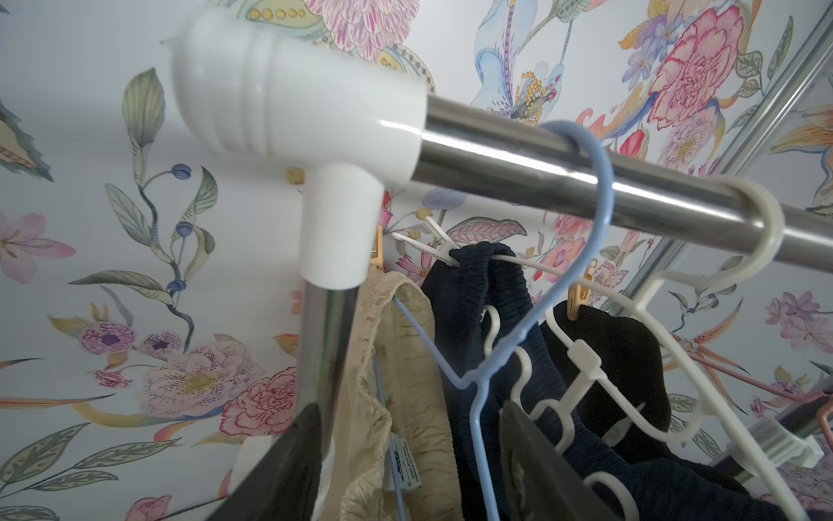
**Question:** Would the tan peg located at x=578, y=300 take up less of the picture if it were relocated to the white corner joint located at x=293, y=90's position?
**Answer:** No.

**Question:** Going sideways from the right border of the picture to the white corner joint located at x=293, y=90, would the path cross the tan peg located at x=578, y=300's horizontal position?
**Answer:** Yes.

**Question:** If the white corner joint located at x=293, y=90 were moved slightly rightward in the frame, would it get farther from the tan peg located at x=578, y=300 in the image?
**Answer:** No.

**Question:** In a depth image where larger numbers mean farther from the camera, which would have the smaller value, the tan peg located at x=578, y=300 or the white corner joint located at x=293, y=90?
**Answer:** The white corner joint.

